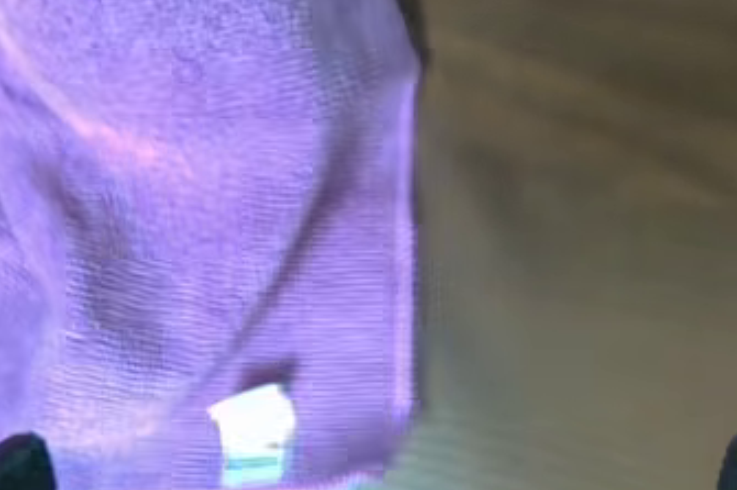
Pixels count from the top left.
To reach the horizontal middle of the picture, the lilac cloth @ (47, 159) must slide right.
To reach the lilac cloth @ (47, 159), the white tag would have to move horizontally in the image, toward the left.
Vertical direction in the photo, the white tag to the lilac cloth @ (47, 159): up.
